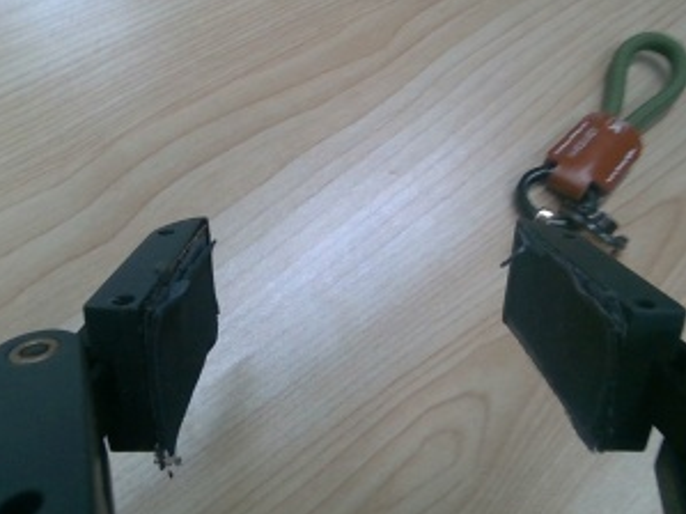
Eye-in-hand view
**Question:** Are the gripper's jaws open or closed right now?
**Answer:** Open

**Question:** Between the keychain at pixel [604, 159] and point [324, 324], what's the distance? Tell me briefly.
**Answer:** ~11.9 cm

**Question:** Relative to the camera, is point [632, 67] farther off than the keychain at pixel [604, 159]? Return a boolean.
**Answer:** True

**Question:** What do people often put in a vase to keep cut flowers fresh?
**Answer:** Water

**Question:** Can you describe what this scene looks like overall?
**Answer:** Two dark gripper fingers reach in from the left and right over a light wood-grain surface. Near the upper right lies a keychain with a green cord loop, a reddish-brown band with pale markings and dark metal hardware. The rest of the surface is mostly bare.

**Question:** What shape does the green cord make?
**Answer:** A rounded loop

